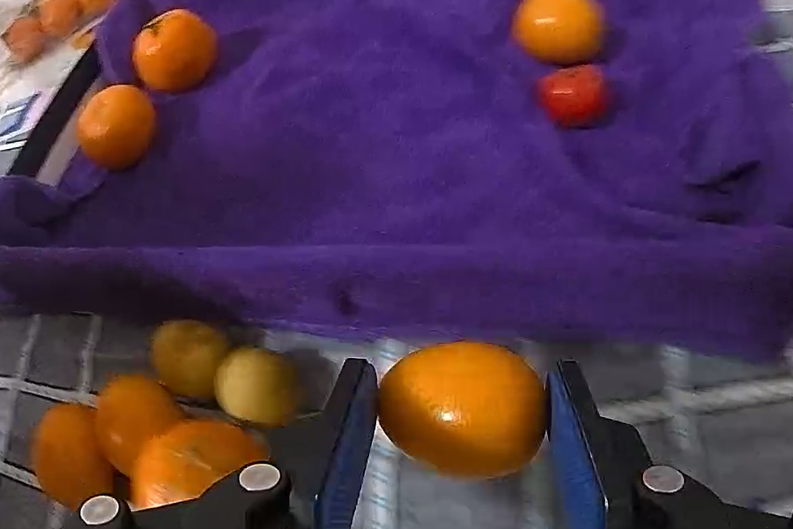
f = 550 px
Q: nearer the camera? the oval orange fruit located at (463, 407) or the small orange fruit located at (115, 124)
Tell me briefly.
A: Going with the oval orange fruit.
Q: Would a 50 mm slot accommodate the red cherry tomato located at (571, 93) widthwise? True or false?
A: true
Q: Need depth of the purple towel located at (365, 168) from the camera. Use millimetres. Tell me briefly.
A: Estimated at 200 mm.
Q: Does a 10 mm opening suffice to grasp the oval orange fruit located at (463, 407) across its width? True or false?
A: false
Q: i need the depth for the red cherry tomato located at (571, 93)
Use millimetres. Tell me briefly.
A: 184 mm.
